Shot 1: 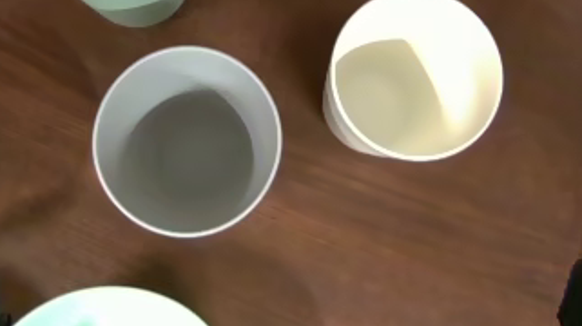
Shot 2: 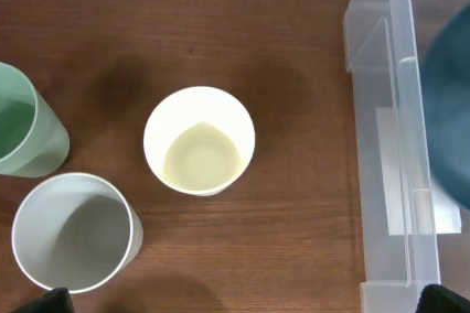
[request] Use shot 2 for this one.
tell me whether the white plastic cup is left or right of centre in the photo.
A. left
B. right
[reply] A.
